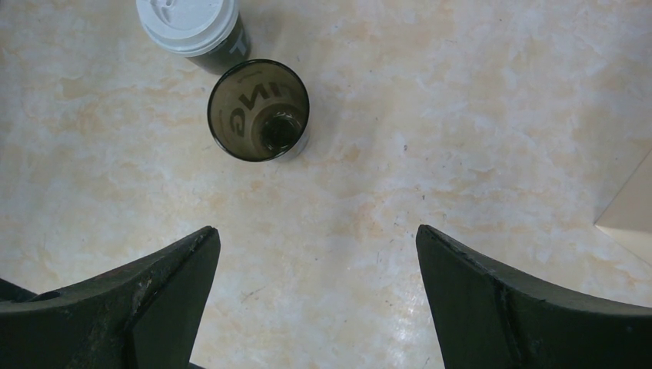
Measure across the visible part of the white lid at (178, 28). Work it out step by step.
Actual span ≈ 7.5 cm
Edge pixels: (144, 28), (232, 28)
Apparent span = 232 − 144 = 88 px
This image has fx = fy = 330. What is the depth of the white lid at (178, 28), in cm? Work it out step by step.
Depth = focal length × actual span ÷ apparent span = 330 × 7.5 ÷ 88 = 28.1 cm
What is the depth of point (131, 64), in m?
0.398
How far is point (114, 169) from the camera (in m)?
0.389
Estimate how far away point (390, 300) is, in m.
0.350
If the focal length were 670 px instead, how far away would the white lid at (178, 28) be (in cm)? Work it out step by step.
Depth = focal length × actual span ÷ apparent span = 670 × 7.5 ÷ 88 = 57.1 cm
